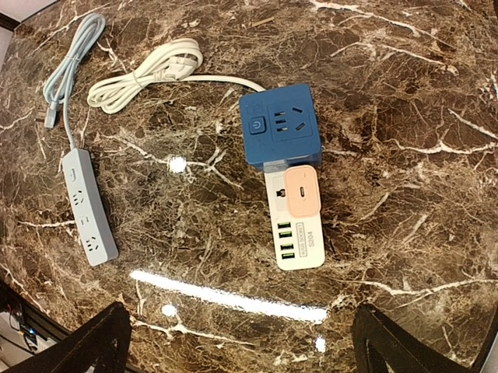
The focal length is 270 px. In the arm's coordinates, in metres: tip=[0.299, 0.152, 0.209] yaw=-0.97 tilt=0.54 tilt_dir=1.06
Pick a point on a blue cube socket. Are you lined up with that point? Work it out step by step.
Blue cube socket: pixel (278, 116)
Where the gripper would land: (286, 245)
Error right in the picture ≈ 0.001 m
Error up in the picture ≈ 0.109 m
Picture right, in the arm's axes = (cos(yaw), sin(yaw)) = (cos(-0.97), sin(-0.97)) = (0.565, -0.825)
Picture up, in the arm's axes = (-sin(yaw), cos(yaw)) = (0.825, 0.565)
Move = error right × picture right + error up × picture up = 0.001 × (0.565, -0.825) + 0.109 × (0.825, 0.565) = (0.090, 0.061) m
Goal = tip + move = (0.299, 0.152) + (0.090, 0.061) = (0.389, 0.213) m
Length of the move = √(0.090² + 0.061²) = 0.109 m
Lined up (within 0.02 m)? 0.109 ≥ 0.02, so no
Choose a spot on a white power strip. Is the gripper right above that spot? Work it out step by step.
White power strip: pixel (92, 224)
Where the gripper would land: (286, 245)
Error right in the picture ≈ -0.261 m
Error up in the picture ≈ 0.007 m
Picture right, in the arm's axes = (cos(yaw), sin(yaw)) = (cos(-0.97), sin(-0.97)) = (0.565, -0.825)
Picture up, in the arm's axes = (-sin(yaw), cos(yaw)) = (0.825, 0.565)
Move = error right × picture right + error up × picture up = -0.261 × (0.565, -0.825) + 0.007 × (0.825, 0.565) = (-0.142, 0.219) m
Goal = tip + move = (0.299, 0.152) + (-0.142, 0.219) = (0.157, 0.371) m
Length of the move = √((-0.142)² + 0.219²) = 0.261 m
Lined up (within 0.02 m)? 0.261 ≥ 0.02, so no
